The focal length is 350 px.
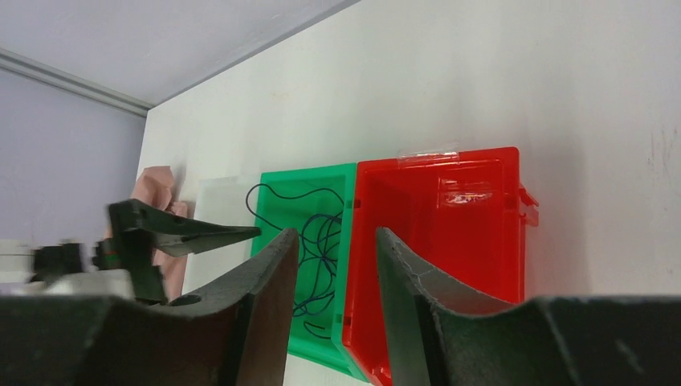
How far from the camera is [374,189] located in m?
0.28

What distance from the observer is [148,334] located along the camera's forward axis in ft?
0.13

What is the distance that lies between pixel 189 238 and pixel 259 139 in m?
0.28

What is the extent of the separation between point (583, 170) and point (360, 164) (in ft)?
0.54

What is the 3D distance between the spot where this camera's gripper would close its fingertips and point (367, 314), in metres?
0.14

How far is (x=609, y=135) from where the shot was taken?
0.25 m

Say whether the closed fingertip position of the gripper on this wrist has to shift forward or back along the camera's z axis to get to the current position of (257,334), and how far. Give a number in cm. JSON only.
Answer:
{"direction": "back", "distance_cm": 7.5}

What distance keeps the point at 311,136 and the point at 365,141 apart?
87 mm

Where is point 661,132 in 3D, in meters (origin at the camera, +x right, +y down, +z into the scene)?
(0.215, -0.041, 0.229)

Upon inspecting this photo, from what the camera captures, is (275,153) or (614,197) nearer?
(614,197)

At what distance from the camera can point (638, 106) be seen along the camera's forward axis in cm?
24.0

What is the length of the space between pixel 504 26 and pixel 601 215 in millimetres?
183

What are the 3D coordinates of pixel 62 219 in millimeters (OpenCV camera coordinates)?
(-548, 49, 682)

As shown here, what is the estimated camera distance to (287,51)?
20.02 inches

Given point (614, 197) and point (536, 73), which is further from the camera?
point (536, 73)

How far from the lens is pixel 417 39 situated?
0.37 m

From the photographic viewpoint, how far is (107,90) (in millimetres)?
734

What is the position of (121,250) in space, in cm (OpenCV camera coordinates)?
(-13.6, 3.5, 21.6)

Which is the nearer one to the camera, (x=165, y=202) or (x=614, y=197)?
(x=614, y=197)

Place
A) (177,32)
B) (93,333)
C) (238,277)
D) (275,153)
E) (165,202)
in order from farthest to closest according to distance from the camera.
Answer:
(165,202) → (177,32) → (275,153) → (238,277) → (93,333)

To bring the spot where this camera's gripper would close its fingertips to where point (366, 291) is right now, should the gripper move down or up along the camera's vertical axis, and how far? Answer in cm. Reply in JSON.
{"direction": "down", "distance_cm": 5.7}

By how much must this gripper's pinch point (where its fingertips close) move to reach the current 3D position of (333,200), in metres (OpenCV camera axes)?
(-0.004, -0.010, 0.222)

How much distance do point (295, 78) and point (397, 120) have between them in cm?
18.8

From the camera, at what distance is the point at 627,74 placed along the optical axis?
247 millimetres

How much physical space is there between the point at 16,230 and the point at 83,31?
14.98 inches

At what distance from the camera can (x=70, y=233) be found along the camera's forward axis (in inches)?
27.17

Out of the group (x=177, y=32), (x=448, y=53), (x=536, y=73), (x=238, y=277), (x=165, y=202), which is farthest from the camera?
(x=165, y=202)
